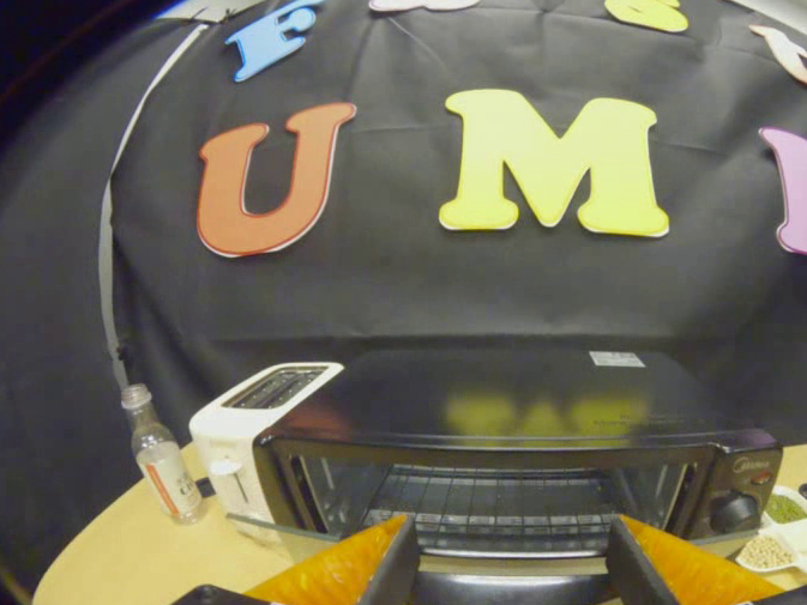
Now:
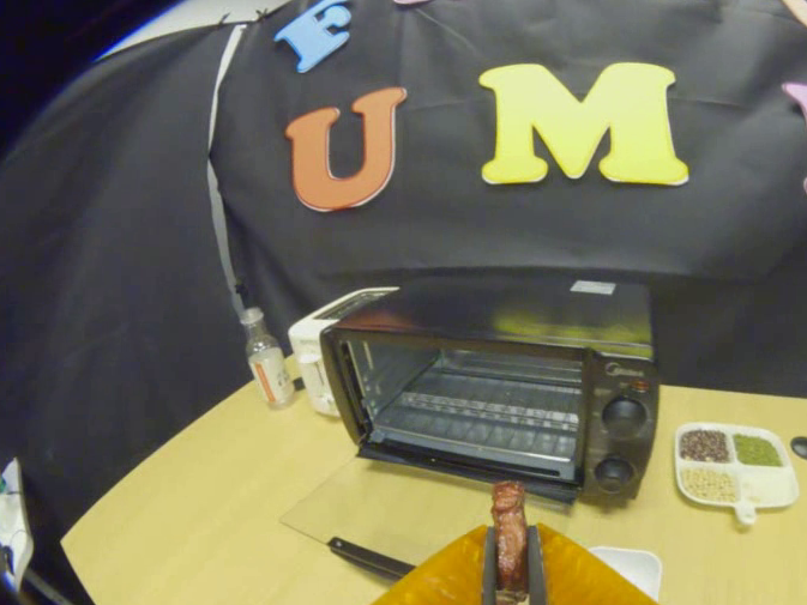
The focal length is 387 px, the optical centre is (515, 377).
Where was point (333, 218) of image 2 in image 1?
[242, 267]
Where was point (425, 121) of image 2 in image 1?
[372, 147]
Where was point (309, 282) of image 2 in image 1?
[206, 350]
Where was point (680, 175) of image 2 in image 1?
[661, 226]
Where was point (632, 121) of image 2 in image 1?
[613, 164]
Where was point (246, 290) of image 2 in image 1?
[130, 357]
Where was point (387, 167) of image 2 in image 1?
[318, 202]
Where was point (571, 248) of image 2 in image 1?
[541, 311]
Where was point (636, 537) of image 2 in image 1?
out of view
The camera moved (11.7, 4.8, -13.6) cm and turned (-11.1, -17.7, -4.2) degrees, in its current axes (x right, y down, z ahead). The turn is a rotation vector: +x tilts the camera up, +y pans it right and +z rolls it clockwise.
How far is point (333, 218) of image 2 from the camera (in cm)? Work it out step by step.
In image 1: (242, 267)
Lens distortion: too large to triangulate
Depth ≈ 68.2 cm
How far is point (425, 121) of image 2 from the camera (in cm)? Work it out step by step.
In image 1: (372, 147)
Lens distortion: too large to triangulate
Depth ≈ 55.1 cm
